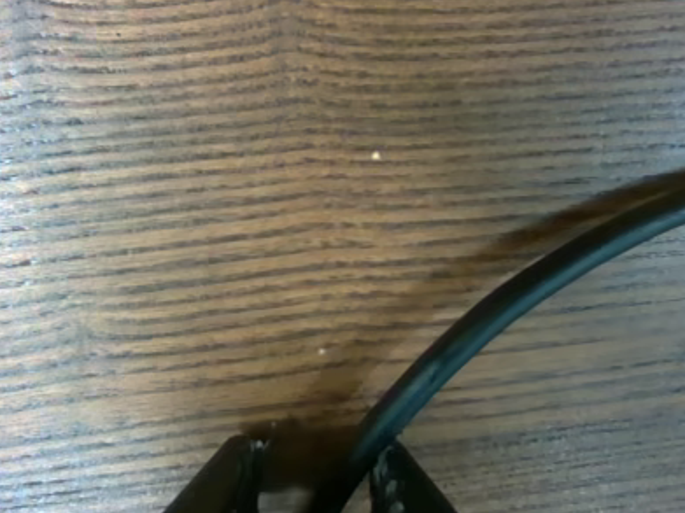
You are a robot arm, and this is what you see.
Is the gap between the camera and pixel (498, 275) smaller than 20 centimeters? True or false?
True
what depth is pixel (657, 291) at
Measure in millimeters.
Estimated at 100 millimeters.
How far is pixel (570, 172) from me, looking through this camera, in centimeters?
It's roughly 9.4 centimeters from the lens.
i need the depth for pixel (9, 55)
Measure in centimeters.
Estimated at 8.0 centimeters.
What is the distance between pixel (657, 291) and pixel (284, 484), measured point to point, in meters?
About 0.073 meters, straight-line.
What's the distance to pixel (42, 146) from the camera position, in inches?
The depth is 3.3 inches.
